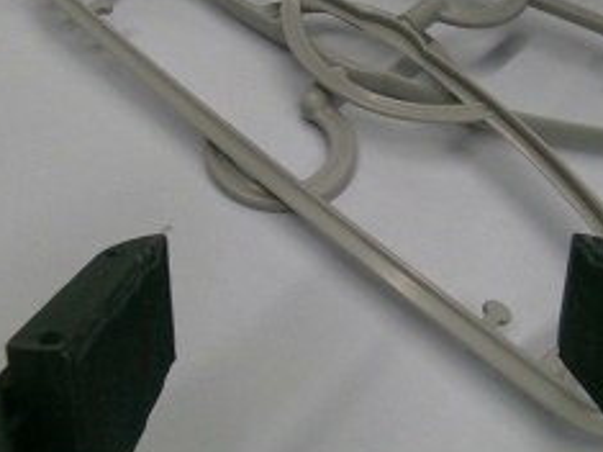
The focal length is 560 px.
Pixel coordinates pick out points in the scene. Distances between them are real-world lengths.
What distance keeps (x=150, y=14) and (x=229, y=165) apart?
0.390 feet

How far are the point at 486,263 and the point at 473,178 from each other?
1.69 inches

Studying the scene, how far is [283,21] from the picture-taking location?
26.8 centimetres

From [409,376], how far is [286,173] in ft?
0.30

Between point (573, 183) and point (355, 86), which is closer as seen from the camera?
point (573, 183)

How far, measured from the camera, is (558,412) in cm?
17.3

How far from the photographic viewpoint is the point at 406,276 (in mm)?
200

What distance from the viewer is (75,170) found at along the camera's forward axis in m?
0.23

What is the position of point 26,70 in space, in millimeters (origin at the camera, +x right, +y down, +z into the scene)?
(-130, -74, 266)

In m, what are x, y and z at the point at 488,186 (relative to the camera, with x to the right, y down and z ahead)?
(0.080, -0.017, 0.237)

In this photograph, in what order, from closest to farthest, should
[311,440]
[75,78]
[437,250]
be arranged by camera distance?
1. [311,440]
2. [437,250]
3. [75,78]

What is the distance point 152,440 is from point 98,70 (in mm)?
179

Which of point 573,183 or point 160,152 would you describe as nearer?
point 573,183

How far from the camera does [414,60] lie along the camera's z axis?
26.1 centimetres

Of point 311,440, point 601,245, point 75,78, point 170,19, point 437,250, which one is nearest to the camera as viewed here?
point 601,245

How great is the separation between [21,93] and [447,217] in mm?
199

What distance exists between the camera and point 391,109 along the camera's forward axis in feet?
0.80

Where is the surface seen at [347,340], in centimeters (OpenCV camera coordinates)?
(1.6, 4.0, 19.3)

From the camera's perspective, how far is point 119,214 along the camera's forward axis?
22.0 cm

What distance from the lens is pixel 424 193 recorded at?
233 mm

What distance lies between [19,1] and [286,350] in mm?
242

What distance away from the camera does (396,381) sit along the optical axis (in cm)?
18.5

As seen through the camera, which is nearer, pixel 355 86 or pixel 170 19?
pixel 355 86
